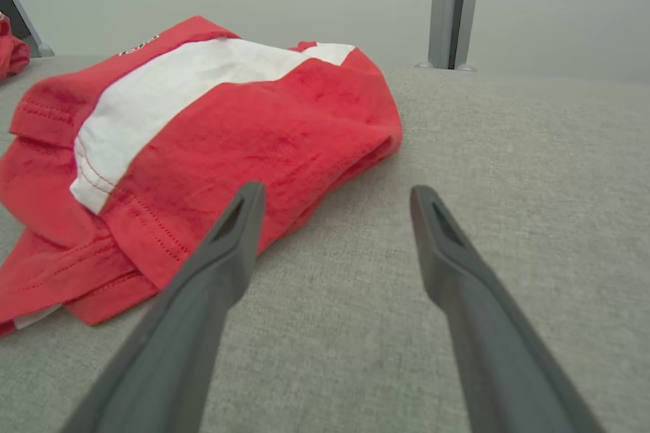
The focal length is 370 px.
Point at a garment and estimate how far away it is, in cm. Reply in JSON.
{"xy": [210, 111], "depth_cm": 16.4}
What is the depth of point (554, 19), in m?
0.527
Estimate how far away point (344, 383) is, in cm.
13.2
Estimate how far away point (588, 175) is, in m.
0.205
